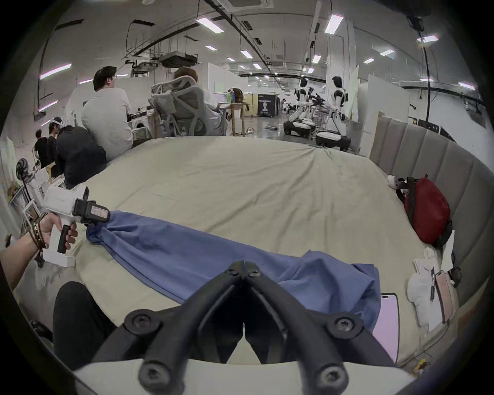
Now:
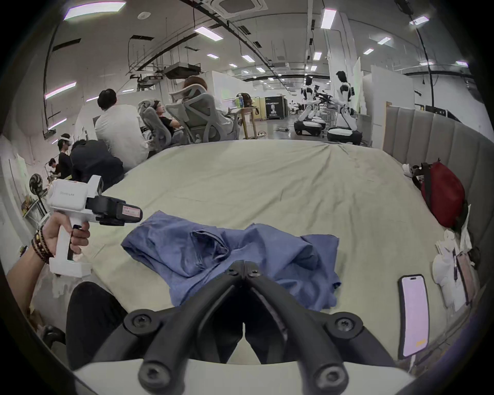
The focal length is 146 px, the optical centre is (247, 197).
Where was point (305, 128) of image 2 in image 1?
[294, 129]
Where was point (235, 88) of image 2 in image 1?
[229, 82]
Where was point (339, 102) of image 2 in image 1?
[331, 106]
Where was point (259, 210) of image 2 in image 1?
[231, 214]
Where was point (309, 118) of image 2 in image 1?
[299, 119]
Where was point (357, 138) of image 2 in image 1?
[345, 143]
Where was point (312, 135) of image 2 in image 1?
[300, 136]
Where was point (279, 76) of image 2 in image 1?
[275, 75]
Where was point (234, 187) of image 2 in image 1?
[210, 187]
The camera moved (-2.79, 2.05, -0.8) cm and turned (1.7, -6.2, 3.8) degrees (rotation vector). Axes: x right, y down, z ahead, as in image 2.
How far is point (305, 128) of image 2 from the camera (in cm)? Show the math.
Same point in image 1: (294, 129)
Lens distortion: too large to triangulate
Estimated depth ≈ 321.2 cm
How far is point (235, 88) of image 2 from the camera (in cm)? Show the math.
Same point in image 1: (229, 82)
Lens distortion: too large to triangulate
Estimated depth ≈ 617.4 cm
